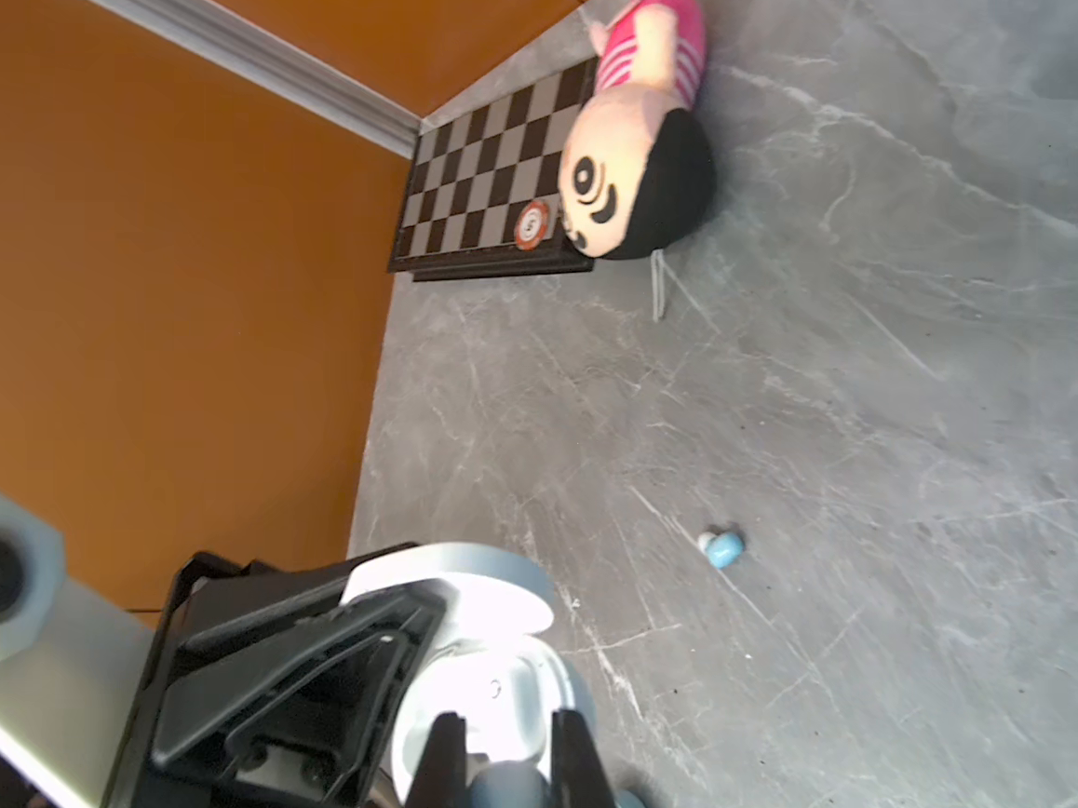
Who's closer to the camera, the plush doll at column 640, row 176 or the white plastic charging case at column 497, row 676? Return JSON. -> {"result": "white plastic charging case"}
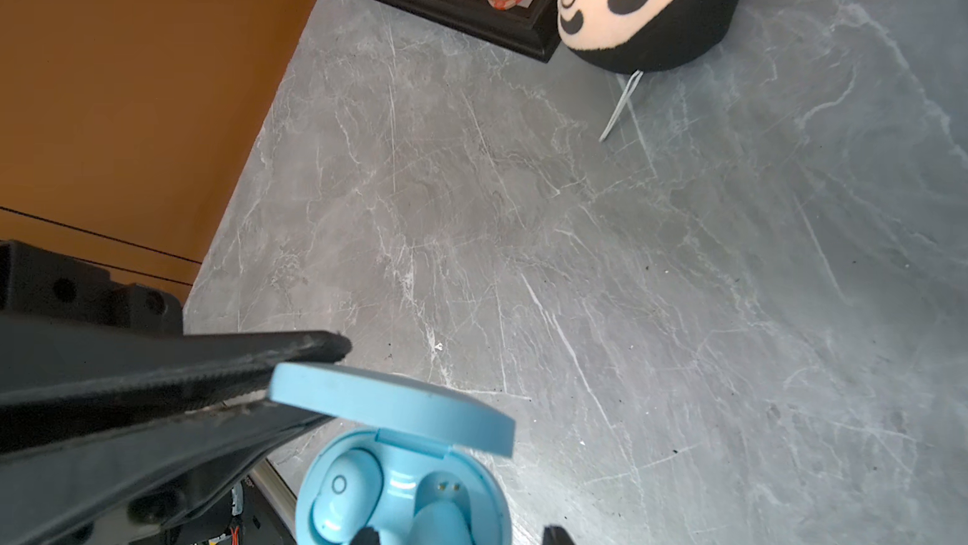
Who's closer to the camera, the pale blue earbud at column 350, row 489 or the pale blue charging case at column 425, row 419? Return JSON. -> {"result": "pale blue charging case"}
